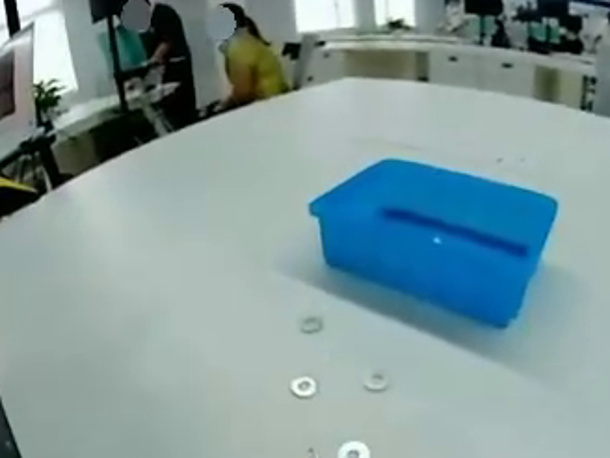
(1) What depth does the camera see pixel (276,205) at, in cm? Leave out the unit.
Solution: 42.9
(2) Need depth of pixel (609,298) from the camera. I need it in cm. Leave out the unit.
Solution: 23.4
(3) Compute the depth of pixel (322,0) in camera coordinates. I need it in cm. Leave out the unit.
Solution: 494.1
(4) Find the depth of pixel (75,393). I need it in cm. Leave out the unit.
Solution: 22.4
